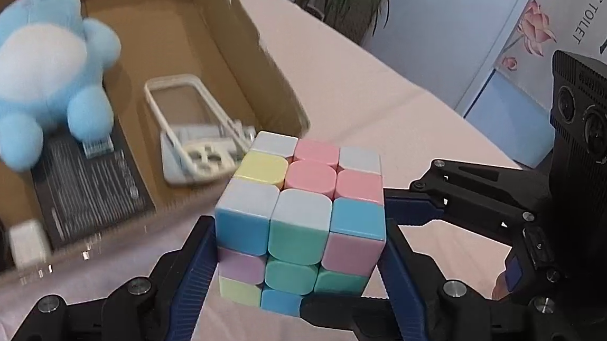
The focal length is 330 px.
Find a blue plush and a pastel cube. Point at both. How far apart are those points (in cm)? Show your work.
Blue plush: pixel (38, 66), depth ≈ 19.8 cm
Pastel cube: pixel (299, 224), depth ≈ 9.5 cm
Gap in the image plane ≈ 22.3 cm
Depth gap = 19.8 − 9.5 = 10.3 cm
Straight-line distance = √(gap in the image plane² + depth gap²) = √(22.3² + 10.3²) = 24.6 cm
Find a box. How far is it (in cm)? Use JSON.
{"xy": [174, 16], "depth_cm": 40.5}
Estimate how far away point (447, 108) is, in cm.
56.0
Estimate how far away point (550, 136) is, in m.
1.372
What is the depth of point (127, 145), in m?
0.258
